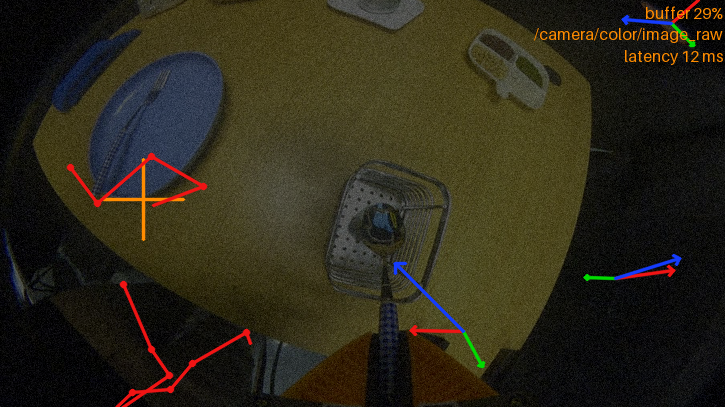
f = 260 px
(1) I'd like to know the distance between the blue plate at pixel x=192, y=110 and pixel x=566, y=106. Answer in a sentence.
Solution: The direct distance between the blue plate at pixel x=192, y=110 and pixel x=566, y=106 works out to 0.588 m.
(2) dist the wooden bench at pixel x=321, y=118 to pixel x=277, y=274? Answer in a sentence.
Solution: The Euclidean distance from the wooden bench at pixel x=321, y=118 to pixel x=277, y=274 measures 0.192 m.
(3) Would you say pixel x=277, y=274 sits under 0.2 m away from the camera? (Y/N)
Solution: N
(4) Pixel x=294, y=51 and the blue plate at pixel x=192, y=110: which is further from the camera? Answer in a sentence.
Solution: Given pixel x=294, y=51 and the blue plate at pixel x=192, y=110, the farther one from the lens is pixel x=294, y=51.
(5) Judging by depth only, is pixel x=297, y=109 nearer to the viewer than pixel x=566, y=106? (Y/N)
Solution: Y
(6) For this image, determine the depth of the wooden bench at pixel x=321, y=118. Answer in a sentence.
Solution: The scene depth at the wooden bench at pixel x=321, y=118 is 0.271 m.
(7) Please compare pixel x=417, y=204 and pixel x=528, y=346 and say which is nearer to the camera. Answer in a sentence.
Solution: When pixel x=417, y=204 and pixel x=528, y=346 are compared by distance to the camera, the closer is pixel x=417, y=204.
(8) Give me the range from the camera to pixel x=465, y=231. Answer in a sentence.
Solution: The depth of pixel x=465, y=231 is 0.283 m.
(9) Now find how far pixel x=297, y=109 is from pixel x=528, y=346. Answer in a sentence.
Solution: The real-world distance between pixel x=528, y=346 and pixel x=297, y=109 is approximately 0.557 m.
